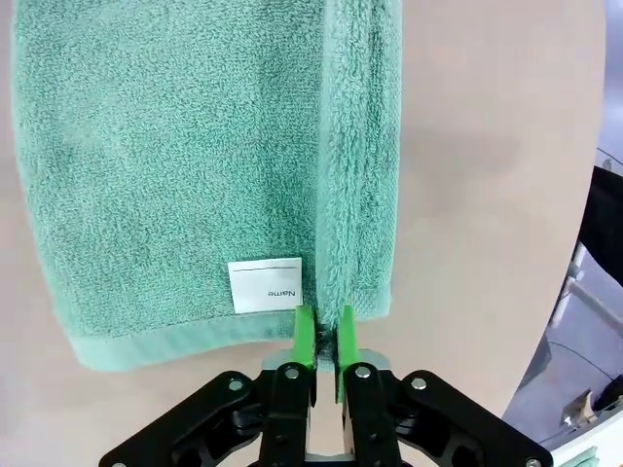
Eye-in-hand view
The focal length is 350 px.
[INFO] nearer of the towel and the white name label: The towel
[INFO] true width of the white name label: 1.2 inches
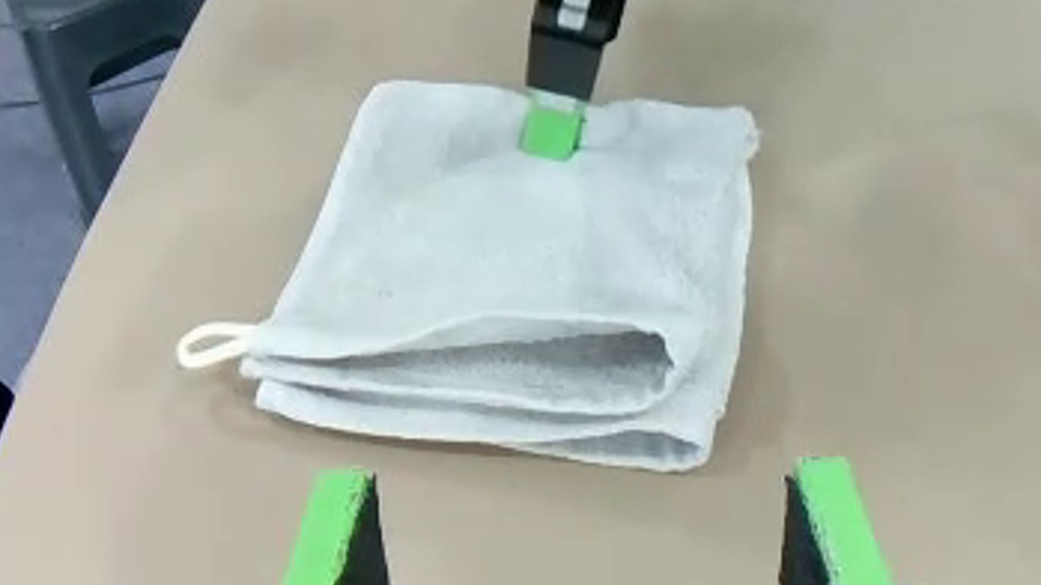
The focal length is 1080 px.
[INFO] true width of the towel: 7.3 inches
